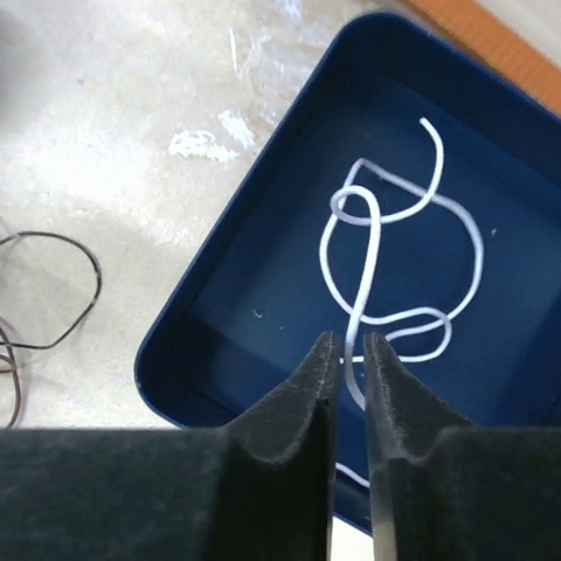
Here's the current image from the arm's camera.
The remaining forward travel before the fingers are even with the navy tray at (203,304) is 3 inches.
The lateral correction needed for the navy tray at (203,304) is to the left.
